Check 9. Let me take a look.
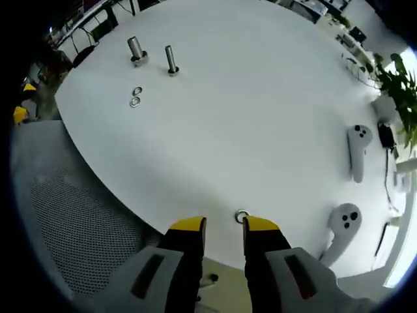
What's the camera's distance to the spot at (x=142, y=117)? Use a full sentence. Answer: The camera is separated from the spot at (x=142, y=117) by 179 millimeters.
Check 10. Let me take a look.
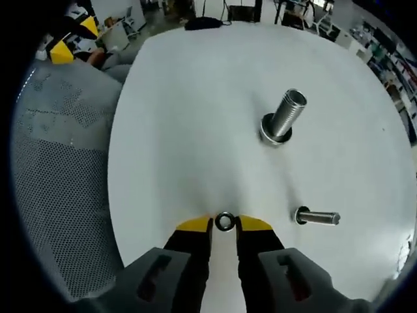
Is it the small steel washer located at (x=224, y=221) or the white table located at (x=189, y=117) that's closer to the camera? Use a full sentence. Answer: For the small steel washer located at (x=224, y=221) versus the white table located at (x=189, y=117), closer to the camera is the small steel washer.
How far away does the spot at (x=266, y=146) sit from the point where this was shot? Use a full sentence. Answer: In this image, the depth of the spot at (x=266, y=146) is roughly 147 millimeters.
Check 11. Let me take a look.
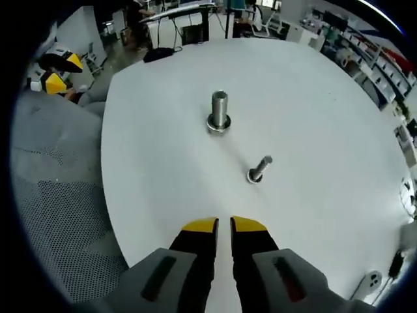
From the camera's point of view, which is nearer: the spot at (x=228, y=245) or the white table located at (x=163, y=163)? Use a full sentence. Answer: In this photo, of the spot at (x=228, y=245) and the white table located at (x=163, y=163), the one closer to the camera is the spot at (x=228, y=245).
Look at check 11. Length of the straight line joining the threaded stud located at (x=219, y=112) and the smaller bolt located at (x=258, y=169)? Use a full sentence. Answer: The direct distance between the threaded stud located at (x=219, y=112) and the smaller bolt located at (x=258, y=169) works out to 88 millimeters.
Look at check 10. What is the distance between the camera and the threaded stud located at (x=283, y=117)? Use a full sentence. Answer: The distance between the camera and the threaded stud located at (x=283, y=117) comes out to 106 millimeters.
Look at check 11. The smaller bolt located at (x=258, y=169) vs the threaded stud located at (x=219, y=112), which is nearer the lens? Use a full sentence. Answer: Between the threaded stud located at (x=219, y=112) and the smaller bolt located at (x=258, y=169), the nearer to the camera turns out to be the smaller bolt.
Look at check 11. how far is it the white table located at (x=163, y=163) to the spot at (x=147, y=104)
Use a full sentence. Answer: The spot at (x=147, y=104) lies at a distance from the white table located at (x=163, y=163) of about 146 millimeters.
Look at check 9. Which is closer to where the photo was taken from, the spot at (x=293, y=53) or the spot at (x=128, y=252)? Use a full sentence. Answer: Checking the spot at (x=293, y=53) against the spot at (x=128, y=252), the one with less depth is the spot at (x=128, y=252).
